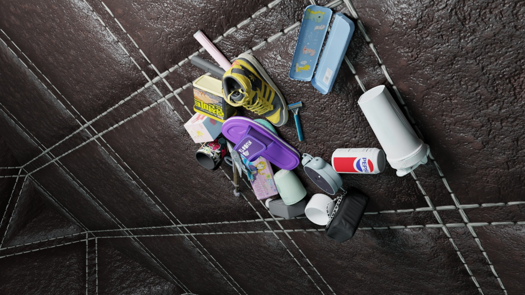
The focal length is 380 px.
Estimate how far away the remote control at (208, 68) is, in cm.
112.6
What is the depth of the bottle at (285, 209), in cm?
134.3
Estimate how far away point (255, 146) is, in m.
1.109
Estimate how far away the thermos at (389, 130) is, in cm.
90.7
